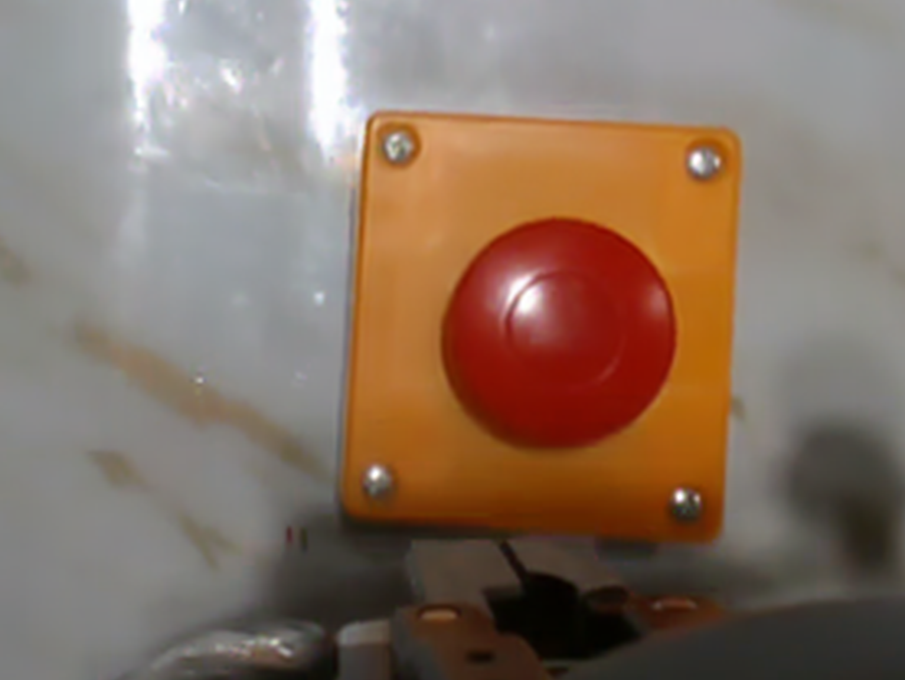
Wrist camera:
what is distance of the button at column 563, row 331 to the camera 266 mm.
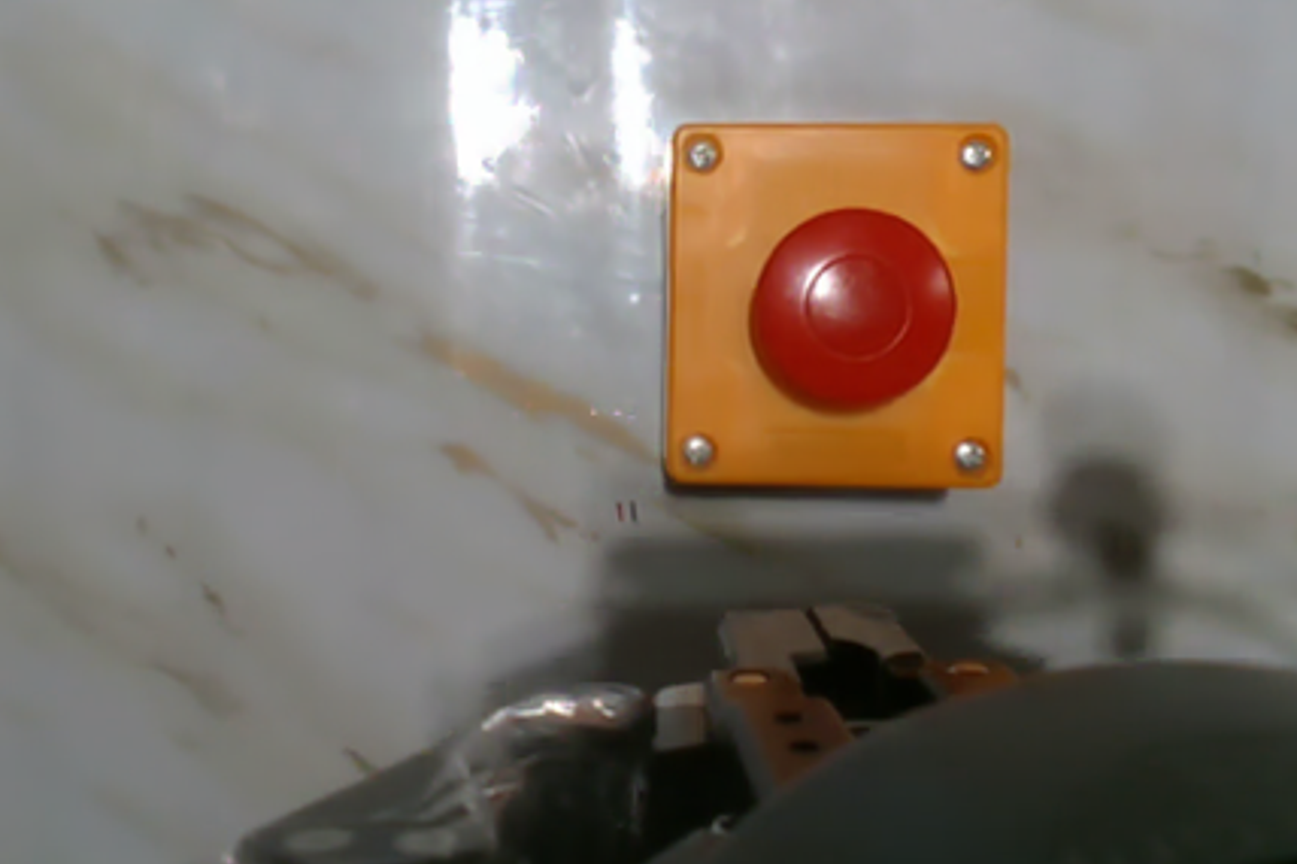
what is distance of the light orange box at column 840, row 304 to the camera 279 mm.
